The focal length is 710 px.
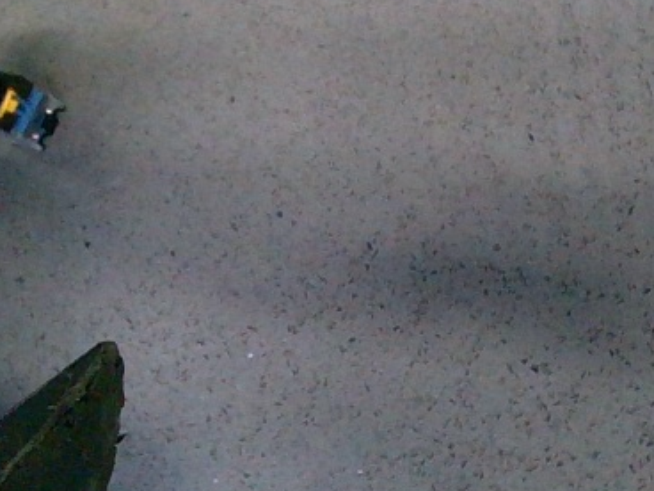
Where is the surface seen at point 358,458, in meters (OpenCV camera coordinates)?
(0.012, 0.081, 0.276)

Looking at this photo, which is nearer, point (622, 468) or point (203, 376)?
point (622, 468)

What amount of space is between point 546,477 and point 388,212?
4.83 inches

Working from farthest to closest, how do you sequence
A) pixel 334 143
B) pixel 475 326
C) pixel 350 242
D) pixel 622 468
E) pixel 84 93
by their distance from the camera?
1. pixel 84 93
2. pixel 334 143
3. pixel 350 242
4. pixel 475 326
5. pixel 622 468

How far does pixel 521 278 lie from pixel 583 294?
0.024 m

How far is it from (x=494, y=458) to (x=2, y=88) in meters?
0.292

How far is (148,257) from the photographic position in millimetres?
345

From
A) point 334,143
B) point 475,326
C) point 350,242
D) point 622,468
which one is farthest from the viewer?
point 334,143

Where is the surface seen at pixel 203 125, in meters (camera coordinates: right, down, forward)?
(-0.063, -0.062, 0.366)

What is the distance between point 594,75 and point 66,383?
0.266 m

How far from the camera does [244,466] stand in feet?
0.954

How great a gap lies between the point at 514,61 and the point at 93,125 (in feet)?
0.758

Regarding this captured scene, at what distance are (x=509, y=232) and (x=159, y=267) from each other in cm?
16.4

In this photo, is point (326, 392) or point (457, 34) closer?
point (326, 392)

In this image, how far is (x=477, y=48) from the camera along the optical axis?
12.60 inches

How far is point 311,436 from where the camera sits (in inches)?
11.23

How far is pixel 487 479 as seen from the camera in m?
0.256

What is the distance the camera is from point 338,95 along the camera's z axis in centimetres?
34.0

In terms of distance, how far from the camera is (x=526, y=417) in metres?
0.259

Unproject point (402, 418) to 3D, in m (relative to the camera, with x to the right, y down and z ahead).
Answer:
(0.029, 0.066, 0.275)

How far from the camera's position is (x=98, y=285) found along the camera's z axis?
351mm

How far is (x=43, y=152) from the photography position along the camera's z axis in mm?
402

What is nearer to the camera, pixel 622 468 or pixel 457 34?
pixel 622 468
